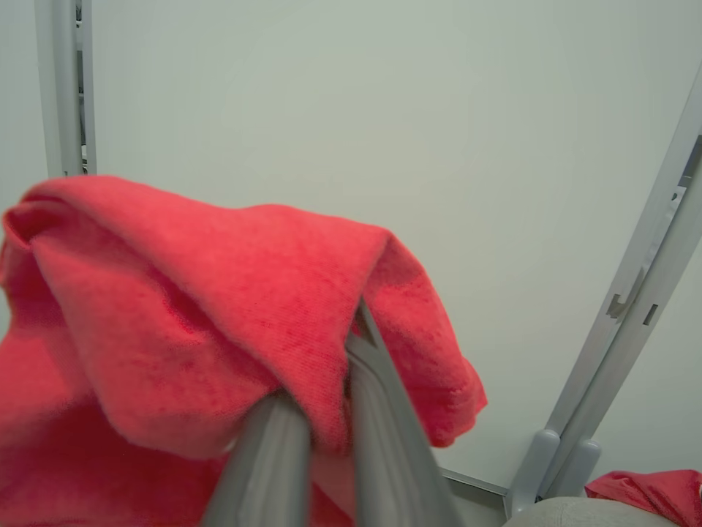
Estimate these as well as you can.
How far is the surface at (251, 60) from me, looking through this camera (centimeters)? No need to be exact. 57 centimeters from the camera.
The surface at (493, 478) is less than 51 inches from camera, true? yep
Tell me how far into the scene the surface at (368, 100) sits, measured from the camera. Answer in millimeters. Roughly 559 millimeters from the viewpoint.
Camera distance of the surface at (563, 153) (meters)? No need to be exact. About 0.53 meters.
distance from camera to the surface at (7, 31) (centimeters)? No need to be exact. Roughly 49 centimeters.
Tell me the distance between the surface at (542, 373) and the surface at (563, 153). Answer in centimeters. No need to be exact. 35 centimeters or so.
